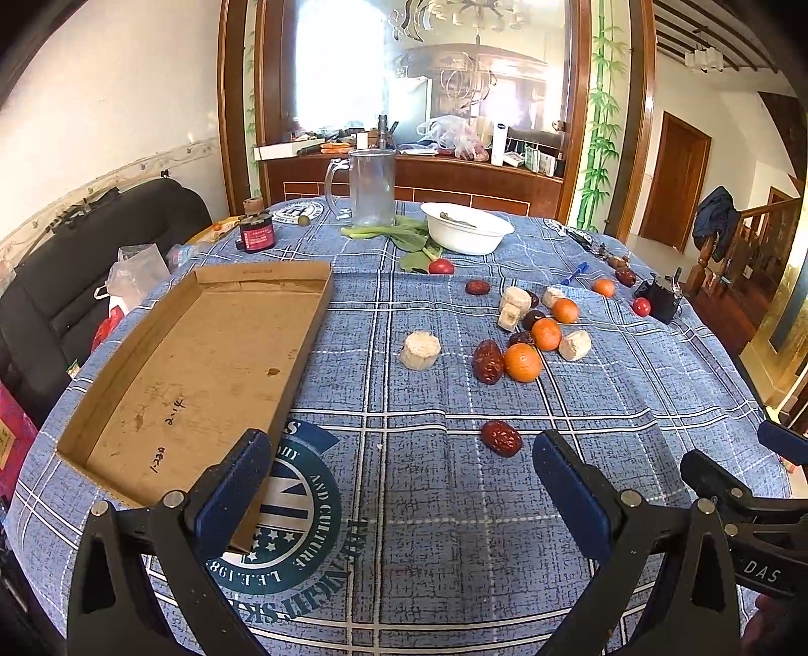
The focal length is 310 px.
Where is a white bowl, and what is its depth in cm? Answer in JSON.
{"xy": [481, 240], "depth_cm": 42.8}
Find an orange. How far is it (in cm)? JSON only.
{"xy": [523, 361], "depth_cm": 25.1}
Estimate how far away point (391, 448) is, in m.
0.21
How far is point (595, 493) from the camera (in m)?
0.06
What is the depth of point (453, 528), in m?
0.16
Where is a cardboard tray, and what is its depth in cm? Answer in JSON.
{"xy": [214, 363], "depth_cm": 26.0}
